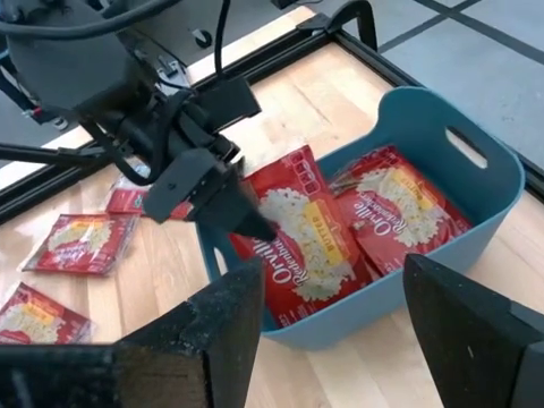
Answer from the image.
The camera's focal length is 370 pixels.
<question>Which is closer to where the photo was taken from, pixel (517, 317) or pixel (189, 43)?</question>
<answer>pixel (517, 317)</answer>
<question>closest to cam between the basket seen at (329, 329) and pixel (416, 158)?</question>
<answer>the basket seen at (329, 329)</answer>
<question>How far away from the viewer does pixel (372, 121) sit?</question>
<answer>52.7 centimetres</answer>
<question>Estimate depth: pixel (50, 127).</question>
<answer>254.7 centimetres</answer>
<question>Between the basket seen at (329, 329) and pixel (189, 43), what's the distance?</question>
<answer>273.9 centimetres</answer>
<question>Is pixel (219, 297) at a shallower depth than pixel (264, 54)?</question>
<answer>yes</answer>
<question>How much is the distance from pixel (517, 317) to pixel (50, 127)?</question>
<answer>296.1 centimetres</answer>
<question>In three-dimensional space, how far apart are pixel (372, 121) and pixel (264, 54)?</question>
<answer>29.2 centimetres</answer>
